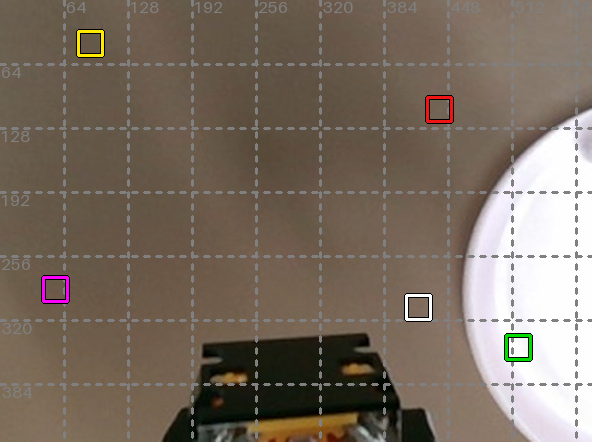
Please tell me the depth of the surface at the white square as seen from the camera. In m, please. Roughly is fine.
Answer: 0.37 metres.
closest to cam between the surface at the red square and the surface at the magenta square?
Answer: The surface at the red square.
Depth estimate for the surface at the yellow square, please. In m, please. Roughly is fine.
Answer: 0.40 metres.
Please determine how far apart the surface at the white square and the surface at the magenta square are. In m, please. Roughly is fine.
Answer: 0.20 metres.
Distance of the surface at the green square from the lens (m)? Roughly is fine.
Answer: 0.35 metres.
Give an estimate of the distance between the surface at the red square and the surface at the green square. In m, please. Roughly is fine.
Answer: 0.12 metres.
